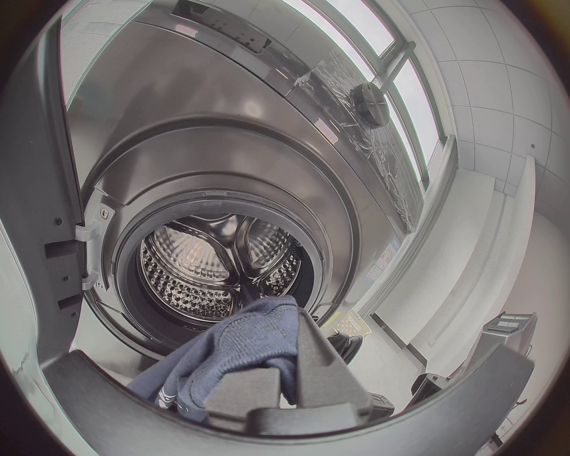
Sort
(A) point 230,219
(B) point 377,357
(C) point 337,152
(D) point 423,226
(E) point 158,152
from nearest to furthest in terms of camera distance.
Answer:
(E) point 158,152, (C) point 337,152, (A) point 230,219, (B) point 377,357, (D) point 423,226

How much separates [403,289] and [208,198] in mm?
2390

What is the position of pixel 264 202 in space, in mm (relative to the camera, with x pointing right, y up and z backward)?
(-20, 27, -161)

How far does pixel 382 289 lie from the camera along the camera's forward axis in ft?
5.24

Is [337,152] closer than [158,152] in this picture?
No

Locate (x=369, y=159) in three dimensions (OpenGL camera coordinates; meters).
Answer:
(0.111, 0.089, -0.174)

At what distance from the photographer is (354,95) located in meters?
0.13

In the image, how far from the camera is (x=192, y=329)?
26.3 centimetres

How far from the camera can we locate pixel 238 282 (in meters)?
0.54

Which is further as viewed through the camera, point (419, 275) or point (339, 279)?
point (419, 275)

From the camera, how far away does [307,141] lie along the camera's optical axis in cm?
14.5

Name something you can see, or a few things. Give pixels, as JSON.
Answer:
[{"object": "navy garment", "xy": [249, 345]}]

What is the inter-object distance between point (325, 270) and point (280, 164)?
0.17 meters

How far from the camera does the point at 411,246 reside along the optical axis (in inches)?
59.53

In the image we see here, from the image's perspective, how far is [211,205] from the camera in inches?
5.51

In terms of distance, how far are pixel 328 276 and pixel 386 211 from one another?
14.8 cm

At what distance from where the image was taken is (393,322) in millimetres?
1557

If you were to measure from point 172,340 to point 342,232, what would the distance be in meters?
0.34
